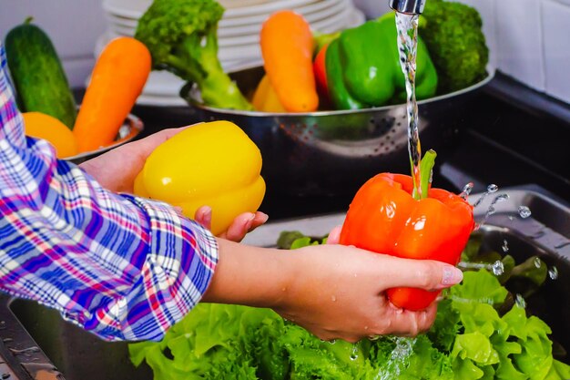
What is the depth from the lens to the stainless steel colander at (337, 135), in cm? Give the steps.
Edges: (180, 88), (483, 86)
Physical size across the line of sight ≈ 29.2 cm
Apparent size = √((483 - 180)² + (88 - 86)²) = 303 px
Focal length ≈ 1350 px
Distance = focal length · physical size / apparent size = 1350 · 29.2 / 303 = 130.1 cm
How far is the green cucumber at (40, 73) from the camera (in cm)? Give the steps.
Edges: (29, 17), (69, 128)
Physical size across the line of sight ≈ 12.8 cm
Apparent size = √((69 - 29)² + (128 - 17)²) = 118 px
Distance = focal length · physical size / apparent size = 1350 · 12.8 / 118 = 146.4 cm
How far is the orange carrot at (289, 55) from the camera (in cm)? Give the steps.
Edges: (283, 10), (293, 112)
Physical size across the line of sight ≈ 10.2 cm
Apparent size = √((293 - 283)² + (112 - 10)²) = 102 px
Distance = focal length · physical size / apparent size = 1350 · 10.2 / 102 = 135.0 cm
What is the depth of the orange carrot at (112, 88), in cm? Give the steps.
Edges: (131, 37), (81, 153)
Physical size across the line of sight ≈ 13.0 cm
Apparent size = √((131 - 81)² + (153 - 37)²) = 126 px
Distance = focal length · physical size / apparent size = 1350 · 13.0 / 126 = 139.3 cm
